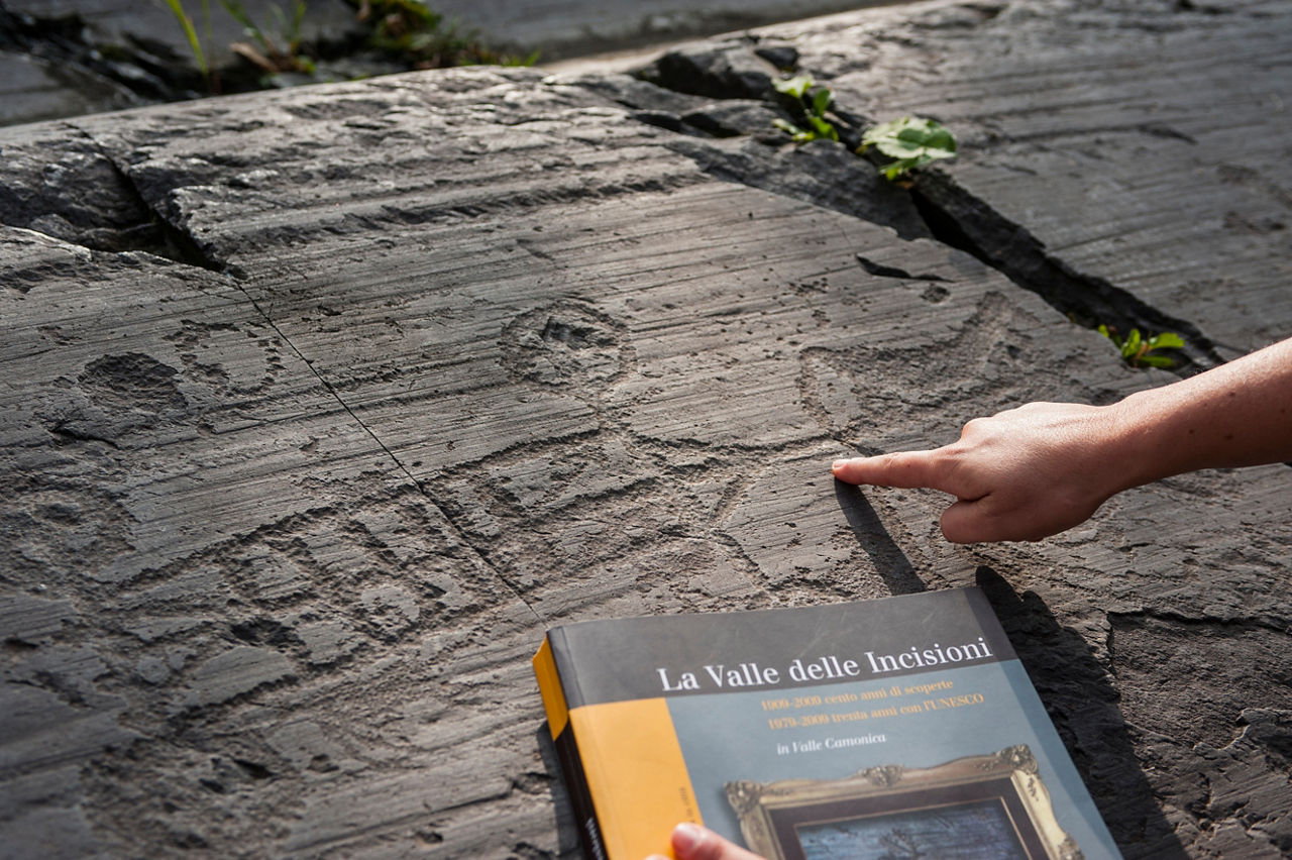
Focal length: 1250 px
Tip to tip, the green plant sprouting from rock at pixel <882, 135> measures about 14.7 centimeters.
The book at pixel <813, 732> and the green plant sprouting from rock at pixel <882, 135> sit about 54.1 centimeters from each other.
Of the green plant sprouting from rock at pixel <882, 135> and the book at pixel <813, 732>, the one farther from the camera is the green plant sprouting from rock.
